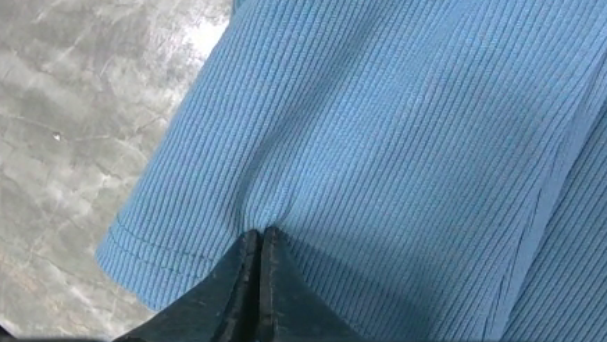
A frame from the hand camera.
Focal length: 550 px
What is the forward (approach-axis) distance from the jaw tips to the teal cloth at (453, 88)? [centimeters] No need to be exact. Don't use digits.
Answer:
one centimetre
so is the teal cloth at (453, 88) left of the tool tip or what
(yes/no)
Answer:
no
